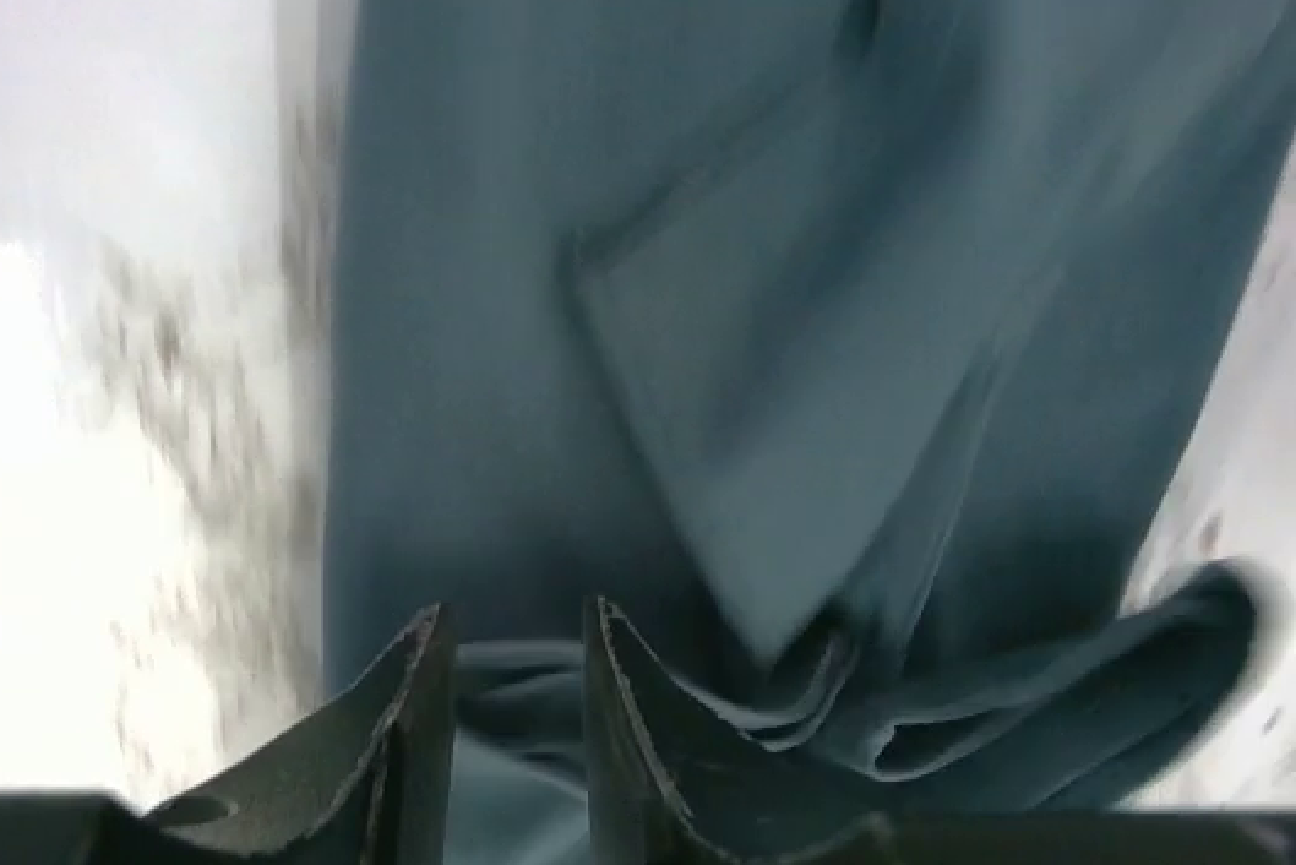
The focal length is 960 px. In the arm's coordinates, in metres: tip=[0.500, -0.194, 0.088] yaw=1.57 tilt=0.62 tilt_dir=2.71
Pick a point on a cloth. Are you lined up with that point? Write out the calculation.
Cloth: at (797, 251)
Where the gripper would land if lowered straight down: (439, 508)
Error right in the picture ≈ 0.078 m
Error up in the picture ≈ 0.051 m
Picture right, in the arm's axes = (cos(yaw), sin(yaw)) = (cos(1.57), sin(1.57)) = (0.001, 1.000)
Picture up, in the arm's axes = (-sin(yaw), cos(yaw)) = (-1.000, 0.001)
Move = error right × picture right + error up × picture up = 0.078 × (0.001, 1.000) + 0.051 × (-1.000, 0.001) = (-0.051, 0.078) m
New position = tip + move = (0.500, -0.194) + (-0.051, 0.078) = (0.449, -0.116) m
Length of the move = √((-0.051)² + 0.078²) = 0.093 m
Lined up (within 0.02 m)? 0.093 ≥ 0.02, so no
